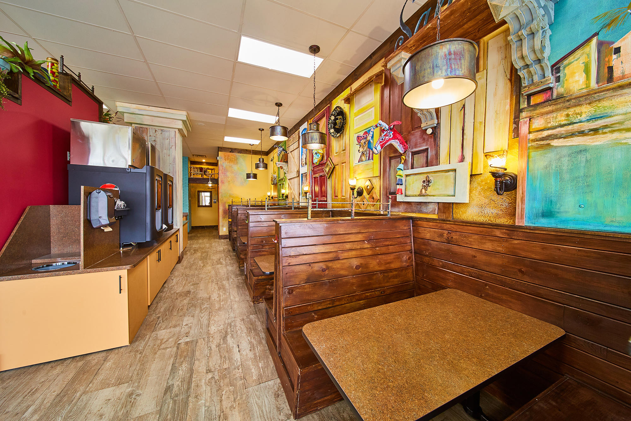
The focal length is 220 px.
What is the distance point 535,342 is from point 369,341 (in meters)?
0.87

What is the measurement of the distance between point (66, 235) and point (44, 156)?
1.04m

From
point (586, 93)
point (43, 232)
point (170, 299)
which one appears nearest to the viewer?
point (586, 93)

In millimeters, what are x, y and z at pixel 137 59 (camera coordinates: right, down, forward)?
(-2889, -2445, 3502)

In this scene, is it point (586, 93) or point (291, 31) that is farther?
point (291, 31)

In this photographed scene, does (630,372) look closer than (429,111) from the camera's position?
Yes

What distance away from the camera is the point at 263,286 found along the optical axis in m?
3.24

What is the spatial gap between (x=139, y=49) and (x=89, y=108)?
4.35ft

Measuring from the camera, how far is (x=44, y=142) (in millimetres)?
2637

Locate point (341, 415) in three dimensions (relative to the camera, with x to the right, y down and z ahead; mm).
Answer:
(191, 1517, 1599)

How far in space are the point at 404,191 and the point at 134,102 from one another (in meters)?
6.19

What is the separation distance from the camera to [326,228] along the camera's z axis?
1.85 meters

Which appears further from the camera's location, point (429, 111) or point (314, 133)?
point (314, 133)

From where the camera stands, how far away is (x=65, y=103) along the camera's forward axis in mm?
2965

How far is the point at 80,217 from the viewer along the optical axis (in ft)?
6.61

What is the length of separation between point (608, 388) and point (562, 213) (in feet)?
3.40

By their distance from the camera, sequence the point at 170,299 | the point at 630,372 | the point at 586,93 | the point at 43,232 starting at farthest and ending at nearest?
1. the point at 170,299
2. the point at 43,232
3. the point at 586,93
4. the point at 630,372

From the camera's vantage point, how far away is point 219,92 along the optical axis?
15.0 feet

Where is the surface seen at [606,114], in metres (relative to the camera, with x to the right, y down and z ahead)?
(1.78, -0.59, 1.32)

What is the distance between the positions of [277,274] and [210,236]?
8780 millimetres

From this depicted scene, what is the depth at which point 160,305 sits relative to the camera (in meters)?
3.14

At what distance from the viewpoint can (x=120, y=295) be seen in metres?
2.19

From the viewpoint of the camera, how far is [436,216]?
93.1 inches
